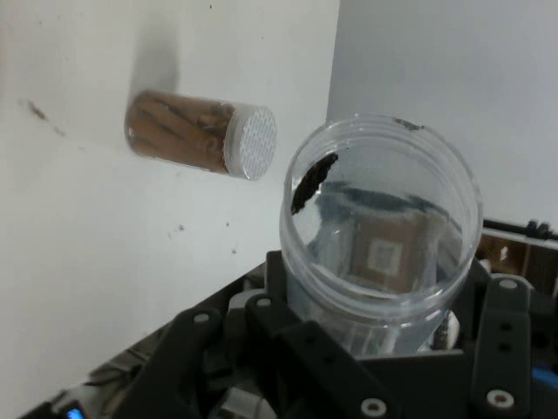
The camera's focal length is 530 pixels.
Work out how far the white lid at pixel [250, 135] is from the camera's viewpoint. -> Around 432 mm
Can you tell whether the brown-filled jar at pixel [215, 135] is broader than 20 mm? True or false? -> True
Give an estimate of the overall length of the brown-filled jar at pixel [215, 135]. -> Around 133 mm
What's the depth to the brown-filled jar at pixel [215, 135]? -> Around 432 mm
